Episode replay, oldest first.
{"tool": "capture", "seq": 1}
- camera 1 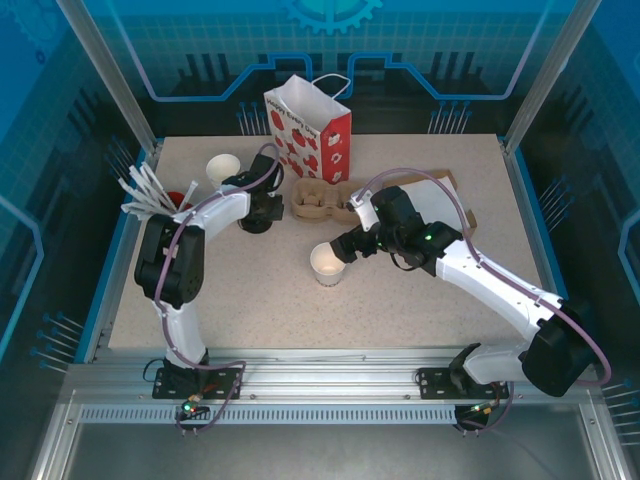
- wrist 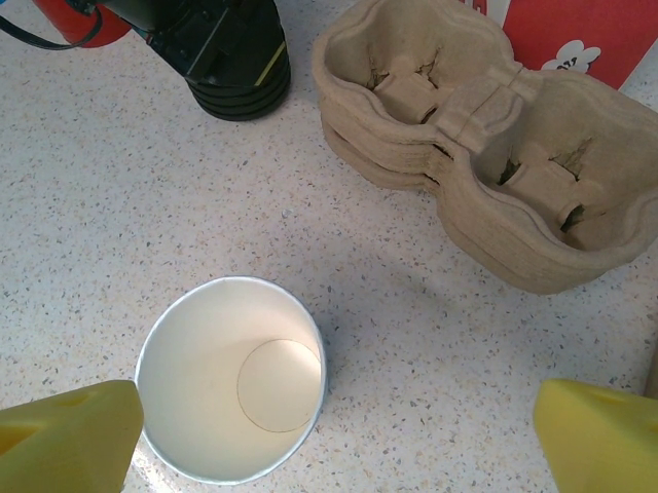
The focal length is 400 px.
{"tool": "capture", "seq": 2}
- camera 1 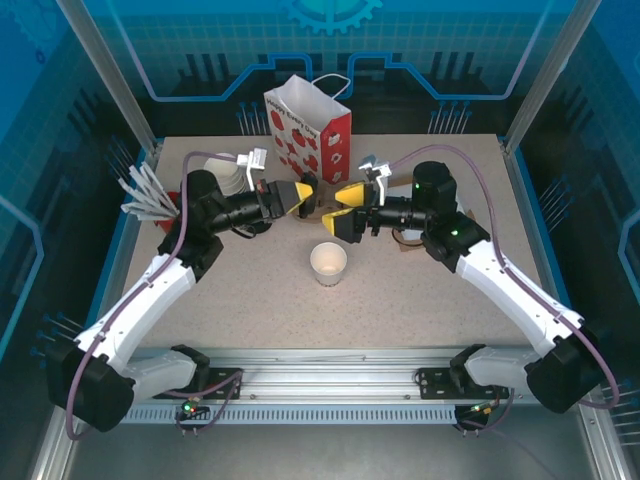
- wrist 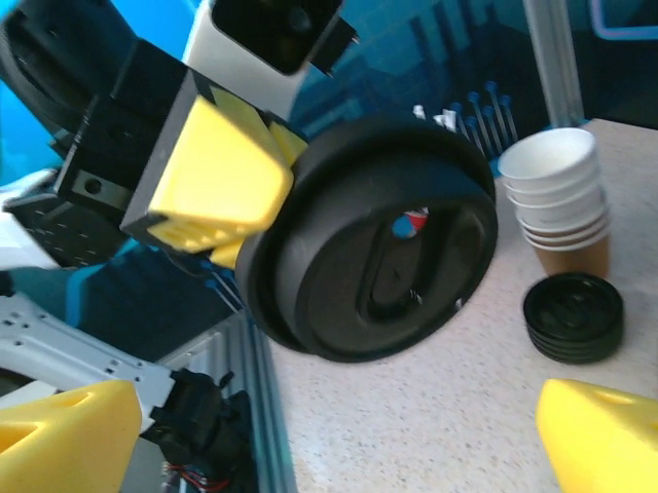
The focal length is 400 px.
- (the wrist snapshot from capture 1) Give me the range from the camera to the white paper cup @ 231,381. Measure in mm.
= 274
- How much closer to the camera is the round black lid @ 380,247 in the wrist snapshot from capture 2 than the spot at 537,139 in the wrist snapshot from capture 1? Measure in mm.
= 139
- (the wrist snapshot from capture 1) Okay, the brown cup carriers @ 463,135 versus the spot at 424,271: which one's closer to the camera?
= brown cup carriers @ 463,135
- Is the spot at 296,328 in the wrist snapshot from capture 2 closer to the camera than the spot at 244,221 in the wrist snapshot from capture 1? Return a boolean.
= true
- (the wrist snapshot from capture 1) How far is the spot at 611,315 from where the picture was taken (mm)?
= 271
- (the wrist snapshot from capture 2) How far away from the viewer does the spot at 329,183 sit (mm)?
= 100
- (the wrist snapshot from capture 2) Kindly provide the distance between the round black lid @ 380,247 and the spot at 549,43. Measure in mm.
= 779
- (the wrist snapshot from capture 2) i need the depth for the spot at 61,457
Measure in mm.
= 69
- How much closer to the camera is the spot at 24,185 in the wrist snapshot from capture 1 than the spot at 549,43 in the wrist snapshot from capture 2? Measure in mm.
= 329
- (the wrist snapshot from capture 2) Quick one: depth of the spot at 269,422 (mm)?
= 551
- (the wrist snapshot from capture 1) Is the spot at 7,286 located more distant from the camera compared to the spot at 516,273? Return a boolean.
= true
